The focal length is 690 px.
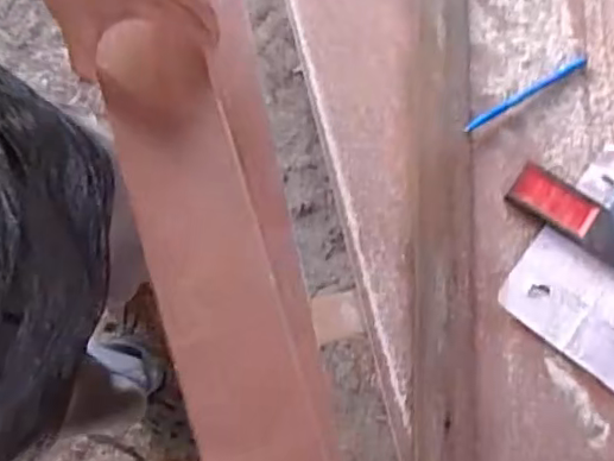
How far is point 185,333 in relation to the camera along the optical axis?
56.5 centimetres

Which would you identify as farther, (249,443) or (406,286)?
(406,286)

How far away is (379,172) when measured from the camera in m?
0.66

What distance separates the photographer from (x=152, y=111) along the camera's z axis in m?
0.60

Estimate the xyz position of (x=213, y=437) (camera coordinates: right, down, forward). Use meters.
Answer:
(-0.075, 0.168, 0.551)

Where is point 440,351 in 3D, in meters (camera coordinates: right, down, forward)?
(0.115, 0.105, 0.592)

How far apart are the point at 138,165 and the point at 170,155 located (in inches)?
1.12

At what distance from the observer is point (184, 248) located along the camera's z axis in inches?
22.66

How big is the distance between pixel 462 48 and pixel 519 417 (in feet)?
1.15

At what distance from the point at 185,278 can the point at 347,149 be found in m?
0.20

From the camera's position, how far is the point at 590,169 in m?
0.65

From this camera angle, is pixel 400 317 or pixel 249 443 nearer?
pixel 249 443

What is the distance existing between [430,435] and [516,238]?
19.5cm

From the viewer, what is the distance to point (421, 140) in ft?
2.16

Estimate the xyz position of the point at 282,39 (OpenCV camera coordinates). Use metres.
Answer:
(-0.052, -0.402, 1.482)

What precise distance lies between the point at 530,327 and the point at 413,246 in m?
0.13

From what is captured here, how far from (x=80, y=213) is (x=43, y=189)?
0.05m

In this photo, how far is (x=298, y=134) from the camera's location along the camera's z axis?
55.33 inches

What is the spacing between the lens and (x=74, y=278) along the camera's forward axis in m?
0.56

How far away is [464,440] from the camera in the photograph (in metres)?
0.59
